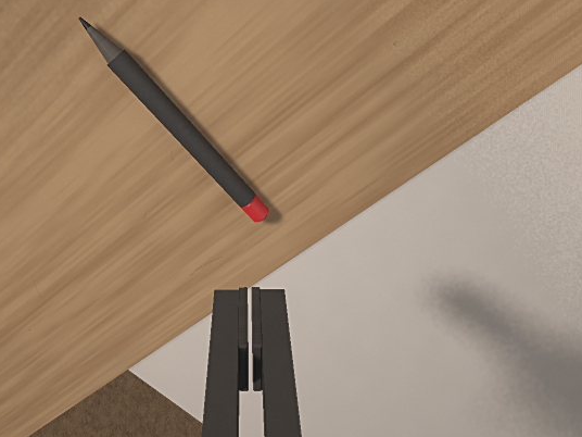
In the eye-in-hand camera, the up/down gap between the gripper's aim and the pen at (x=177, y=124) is 1.9 centimeters up.
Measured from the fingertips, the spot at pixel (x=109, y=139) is 13.2 centimeters away.
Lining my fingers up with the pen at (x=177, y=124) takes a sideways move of 3.3 centimeters left.
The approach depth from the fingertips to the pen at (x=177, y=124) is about 10.1 centimeters.
